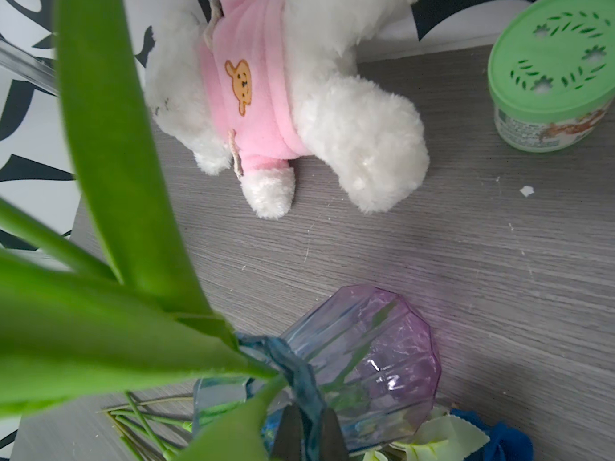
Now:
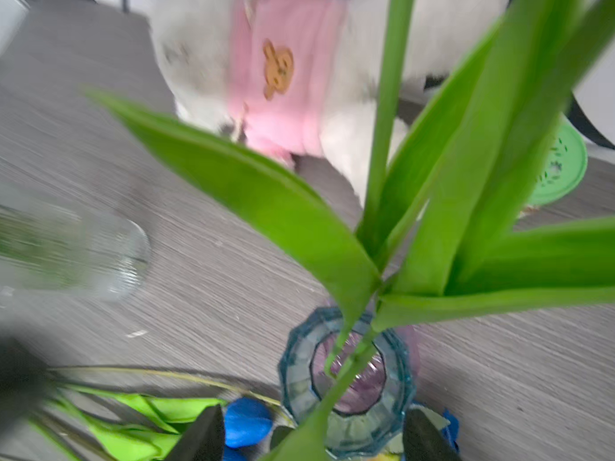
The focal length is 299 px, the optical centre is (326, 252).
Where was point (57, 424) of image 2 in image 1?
[148, 453]
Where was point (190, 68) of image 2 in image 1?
[172, 113]
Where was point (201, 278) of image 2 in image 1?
[234, 305]
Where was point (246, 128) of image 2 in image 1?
[239, 151]
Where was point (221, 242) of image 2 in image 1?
[246, 266]
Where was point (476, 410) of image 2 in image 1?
[554, 418]
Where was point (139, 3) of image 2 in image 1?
hidden
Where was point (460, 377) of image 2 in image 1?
[522, 375]
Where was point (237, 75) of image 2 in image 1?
[215, 105]
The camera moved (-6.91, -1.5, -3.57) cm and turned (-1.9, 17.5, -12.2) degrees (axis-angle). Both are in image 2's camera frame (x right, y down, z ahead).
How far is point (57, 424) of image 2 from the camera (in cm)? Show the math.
Match in image 1: (148, 453)
Lens distortion: small, but non-square pixels can throw off triangulation
Depth ≈ 31.0 cm
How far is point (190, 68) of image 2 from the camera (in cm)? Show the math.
Match in image 1: (172, 113)
Lens distortion: small, but non-square pixels can throw off triangulation
Depth ≈ 25.0 cm
